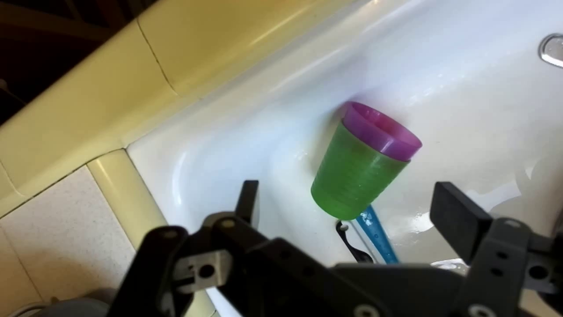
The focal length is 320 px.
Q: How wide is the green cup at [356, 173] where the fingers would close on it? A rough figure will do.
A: About 6 centimeters
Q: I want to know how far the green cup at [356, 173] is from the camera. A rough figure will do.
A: About 29 centimeters
